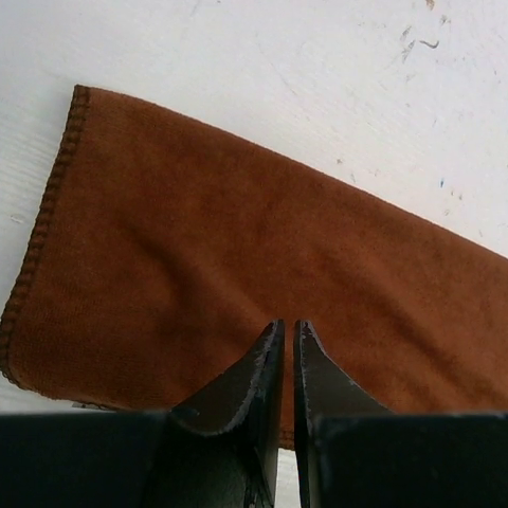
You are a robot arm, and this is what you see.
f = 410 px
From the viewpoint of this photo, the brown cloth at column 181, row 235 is 18.9 cm away.
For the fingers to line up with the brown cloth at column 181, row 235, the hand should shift 5.2 cm to the left.
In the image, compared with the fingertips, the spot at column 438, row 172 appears higher.
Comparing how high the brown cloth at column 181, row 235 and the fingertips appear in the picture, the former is higher.
